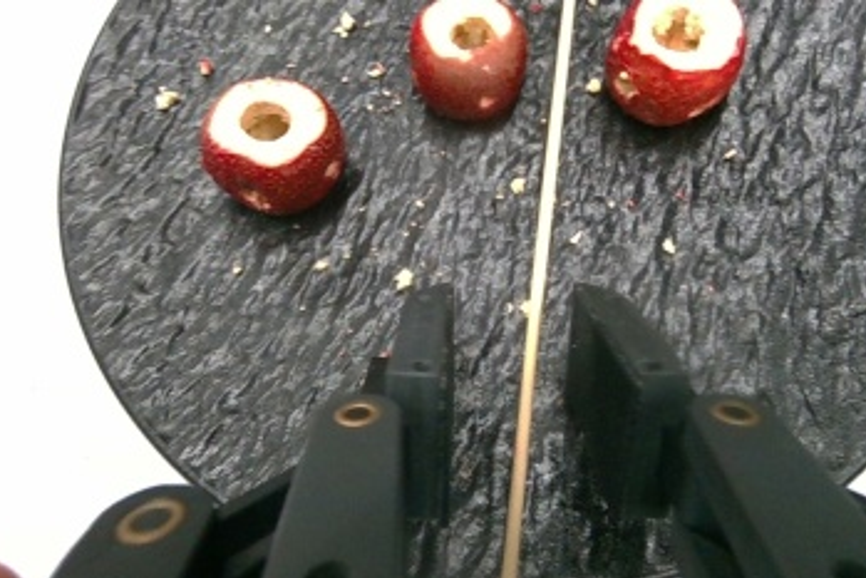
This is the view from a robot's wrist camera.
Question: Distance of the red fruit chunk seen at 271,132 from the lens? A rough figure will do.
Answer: 0.12 metres

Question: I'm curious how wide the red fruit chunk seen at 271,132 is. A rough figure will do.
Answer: 0.03 metres

